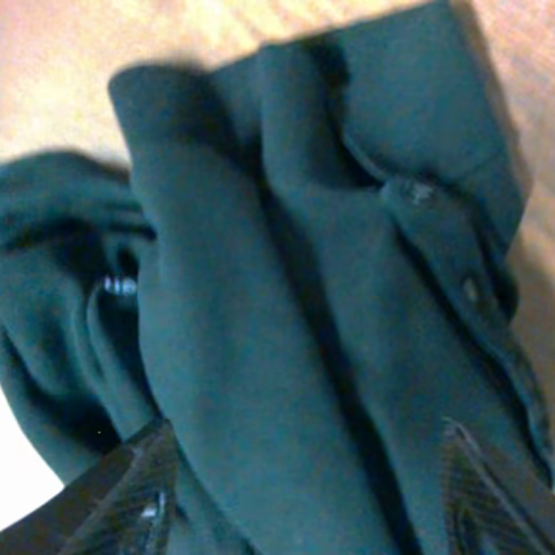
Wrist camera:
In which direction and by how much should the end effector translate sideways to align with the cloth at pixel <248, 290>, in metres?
Looks like 0.020 metres left.
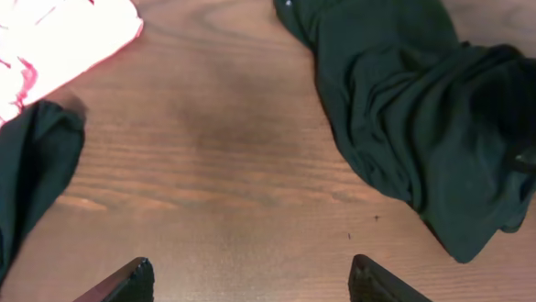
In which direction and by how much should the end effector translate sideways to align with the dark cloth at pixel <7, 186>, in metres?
Looks like 0.202 metres left.
